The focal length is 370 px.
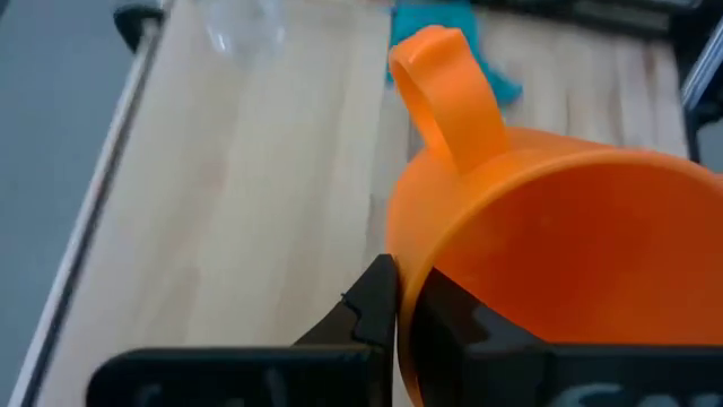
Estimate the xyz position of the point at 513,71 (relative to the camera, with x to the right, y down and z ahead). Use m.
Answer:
(0.216, -0.197, 0.528)

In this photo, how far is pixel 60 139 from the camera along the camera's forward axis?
124.3cm

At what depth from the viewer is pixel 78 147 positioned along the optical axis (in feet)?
4.07

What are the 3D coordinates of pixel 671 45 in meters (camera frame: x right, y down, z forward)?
(0.488, -0.257, 0.576)

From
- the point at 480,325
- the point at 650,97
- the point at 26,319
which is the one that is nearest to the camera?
the point at 480,325

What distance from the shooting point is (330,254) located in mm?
277

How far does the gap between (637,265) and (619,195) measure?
1.00 inches

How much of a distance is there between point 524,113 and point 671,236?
447mm

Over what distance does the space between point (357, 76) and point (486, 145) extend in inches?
10.09

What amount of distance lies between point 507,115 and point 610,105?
0.16 meters

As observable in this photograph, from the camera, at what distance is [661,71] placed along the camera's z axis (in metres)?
0.56

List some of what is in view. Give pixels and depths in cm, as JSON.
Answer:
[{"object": "handle", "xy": [445, 92], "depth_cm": 8.7}]

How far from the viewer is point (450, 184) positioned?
3.71 inches

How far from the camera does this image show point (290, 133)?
0.985ft

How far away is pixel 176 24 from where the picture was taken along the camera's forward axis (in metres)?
0.32

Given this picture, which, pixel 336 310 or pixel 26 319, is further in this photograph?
pixel 26 319

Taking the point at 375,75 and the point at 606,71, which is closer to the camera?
the point at 375,75

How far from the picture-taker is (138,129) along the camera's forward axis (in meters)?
0.29
